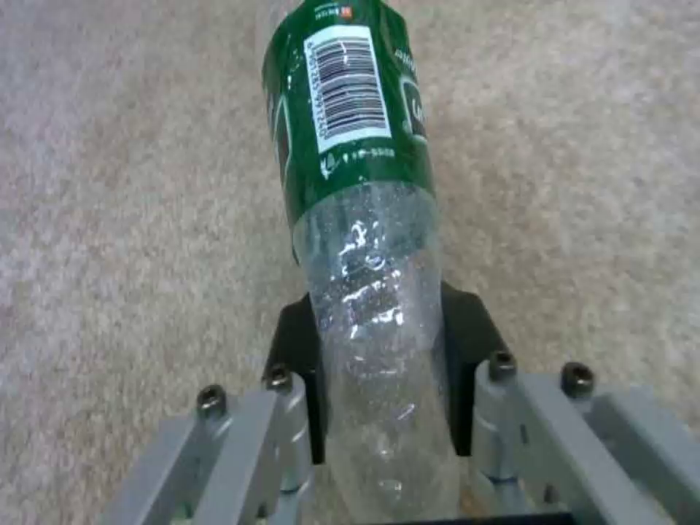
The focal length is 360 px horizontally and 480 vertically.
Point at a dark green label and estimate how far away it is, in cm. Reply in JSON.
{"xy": [346, 117], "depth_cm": 10.0}
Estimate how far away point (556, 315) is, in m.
0.14
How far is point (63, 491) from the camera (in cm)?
13.0
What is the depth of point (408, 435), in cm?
9.5
